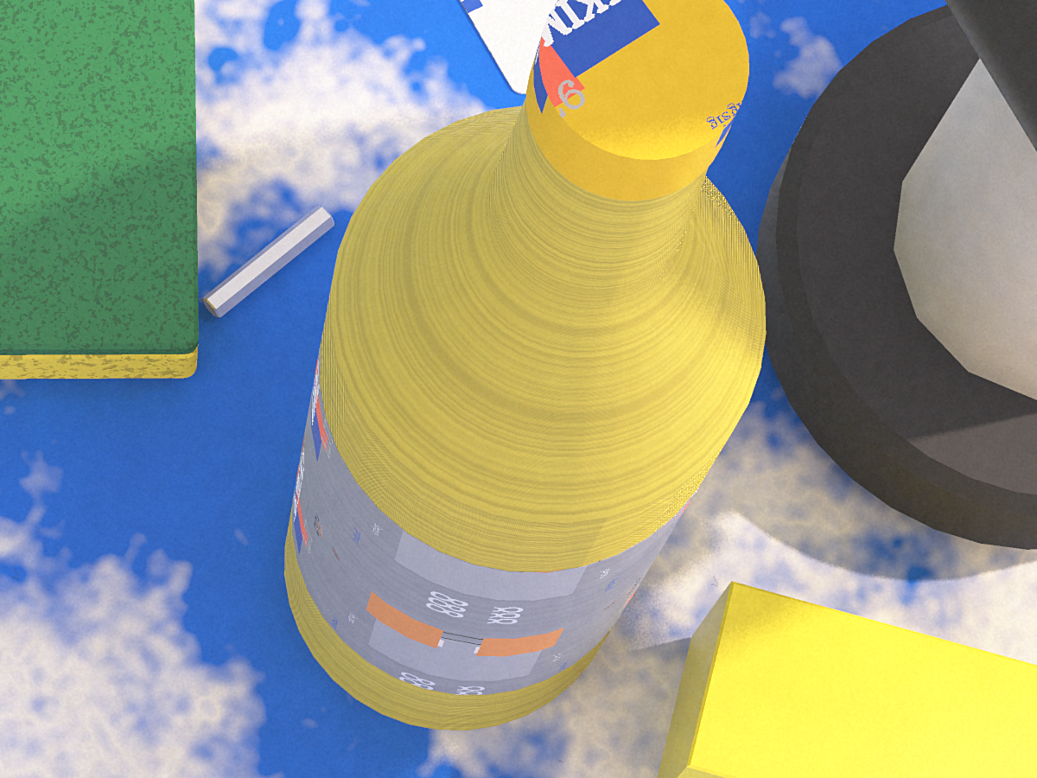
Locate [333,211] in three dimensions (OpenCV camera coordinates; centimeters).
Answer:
(-4.3, -4.1, 79.2)

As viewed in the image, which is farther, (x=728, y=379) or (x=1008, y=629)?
(x=1008, y=629)

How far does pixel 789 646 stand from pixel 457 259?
19.4 centimetres

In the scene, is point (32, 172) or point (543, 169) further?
point (32, 172)

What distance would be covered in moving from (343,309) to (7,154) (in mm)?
198

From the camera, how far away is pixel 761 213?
2.635 ft

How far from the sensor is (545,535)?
1.942 ft

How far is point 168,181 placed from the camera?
2.503 feet

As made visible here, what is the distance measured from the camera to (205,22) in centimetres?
80.2

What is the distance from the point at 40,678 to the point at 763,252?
18.9cm

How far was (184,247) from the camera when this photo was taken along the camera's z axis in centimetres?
75.9

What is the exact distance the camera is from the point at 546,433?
565 millimetres

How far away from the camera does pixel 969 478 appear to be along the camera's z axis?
75.3 cm

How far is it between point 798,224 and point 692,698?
0.11 meters

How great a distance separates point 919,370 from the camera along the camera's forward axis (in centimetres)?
75.9

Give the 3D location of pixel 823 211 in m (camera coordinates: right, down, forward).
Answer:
(0.068, -0.040, 0.767)

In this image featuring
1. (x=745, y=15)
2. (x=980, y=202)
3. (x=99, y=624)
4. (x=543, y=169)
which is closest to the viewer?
(x=543, y=169)
